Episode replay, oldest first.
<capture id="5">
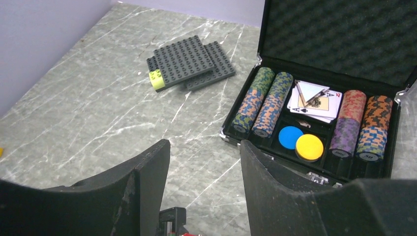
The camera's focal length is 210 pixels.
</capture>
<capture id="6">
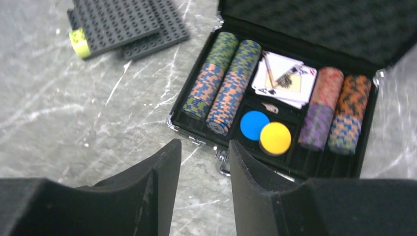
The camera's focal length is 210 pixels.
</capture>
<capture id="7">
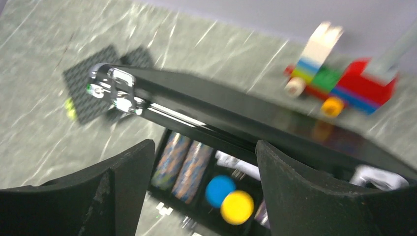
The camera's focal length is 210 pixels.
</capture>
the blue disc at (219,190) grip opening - 3.8 cm
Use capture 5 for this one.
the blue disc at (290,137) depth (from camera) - 43.1 cm
